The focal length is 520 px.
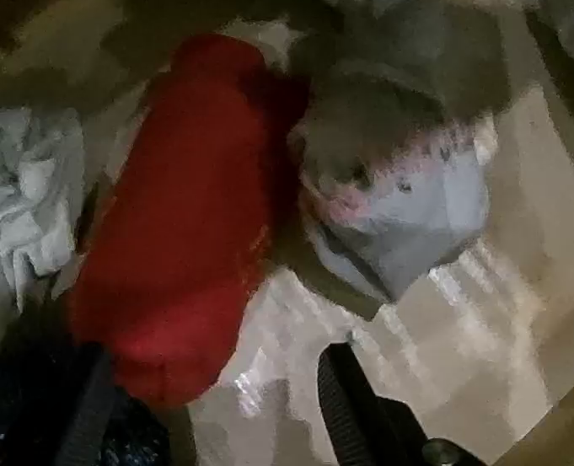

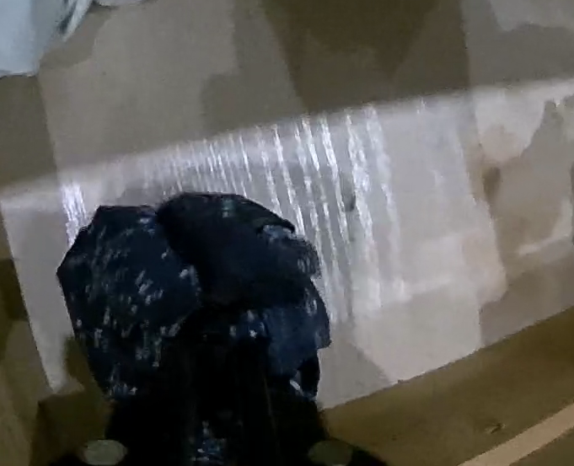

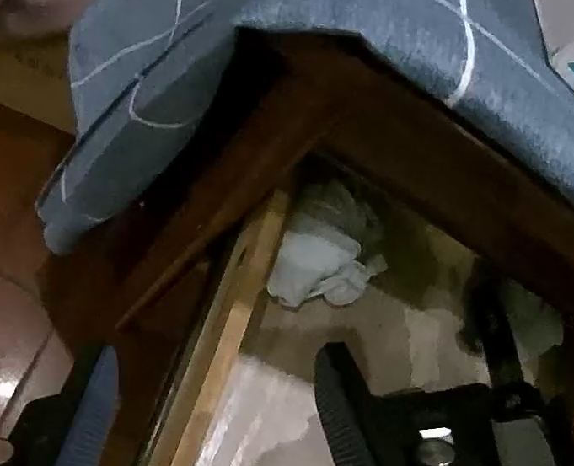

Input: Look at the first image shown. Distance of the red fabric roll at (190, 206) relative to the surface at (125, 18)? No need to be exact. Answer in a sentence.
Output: The red fabric roll at (190, 206) lies at a distance from the surface at (125, 18) of about 11 cm.
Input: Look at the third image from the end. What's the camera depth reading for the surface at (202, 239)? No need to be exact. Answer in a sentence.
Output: The surface at (202, 239) has a depth from the camera of 14 cm.
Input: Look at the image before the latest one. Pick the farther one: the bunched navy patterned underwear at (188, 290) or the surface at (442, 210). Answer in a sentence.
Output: Looking at the bunched navy patterned underwear at (188, 290) and the surface at (442, 210), the one further back is the surface at (442, 210).
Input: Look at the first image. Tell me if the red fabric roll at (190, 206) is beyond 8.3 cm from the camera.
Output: Yep.
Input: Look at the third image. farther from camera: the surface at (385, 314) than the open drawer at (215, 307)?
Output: Yep.
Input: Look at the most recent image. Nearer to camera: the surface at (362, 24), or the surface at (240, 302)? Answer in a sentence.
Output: For the surface at (362, 24) versus the surface at (240, 302), closer to the camera is the surface at (362, 24).
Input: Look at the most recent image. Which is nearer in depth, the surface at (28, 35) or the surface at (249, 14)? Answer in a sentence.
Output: Comparing how far the surface at (28, 35) and the surface at (249, 14) are from the camera, the nearer is the surface at (249, 14).
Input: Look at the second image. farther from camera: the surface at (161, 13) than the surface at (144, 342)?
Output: Yep.
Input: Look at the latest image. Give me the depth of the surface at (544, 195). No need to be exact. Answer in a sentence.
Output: The surface at (544, 195) appears at a camera distance of 15 cm.
